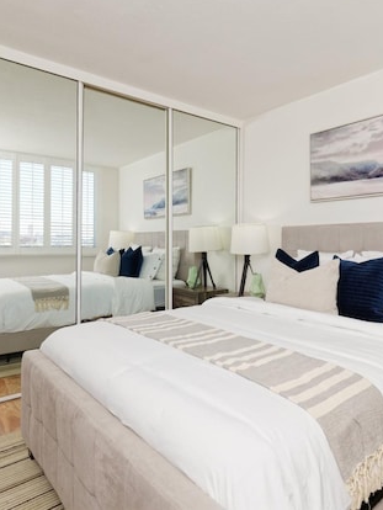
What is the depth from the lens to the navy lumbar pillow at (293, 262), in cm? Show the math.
Edges: (275, 258), (319, 261)
Actual size across the view ≈ 33.1 cm
Size in pixels = √((319 − 275)² + (261 − 258)²) = 44 px
Focal length ≈ 360 px
Depth = focal length × actual size / size in pixels = 360 × 33.1 / 44 = 270.8 cm
